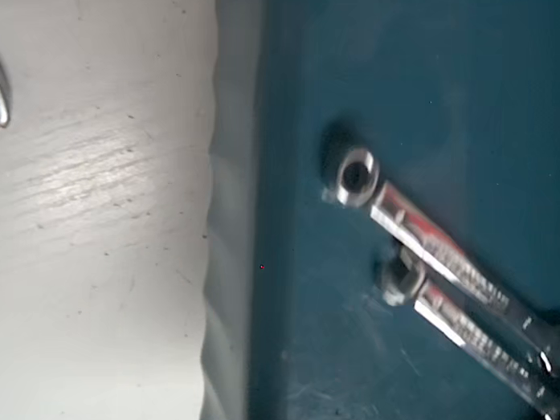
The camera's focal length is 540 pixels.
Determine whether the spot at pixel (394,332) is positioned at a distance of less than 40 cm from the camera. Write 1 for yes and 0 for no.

1

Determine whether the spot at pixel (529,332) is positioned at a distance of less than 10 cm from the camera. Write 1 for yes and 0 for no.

0

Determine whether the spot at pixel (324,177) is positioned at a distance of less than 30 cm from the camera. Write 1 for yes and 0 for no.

1

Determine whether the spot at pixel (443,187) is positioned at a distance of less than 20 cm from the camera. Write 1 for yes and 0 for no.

1

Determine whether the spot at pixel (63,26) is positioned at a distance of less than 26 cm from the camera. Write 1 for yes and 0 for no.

1

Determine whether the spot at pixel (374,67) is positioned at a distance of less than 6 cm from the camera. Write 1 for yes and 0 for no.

0

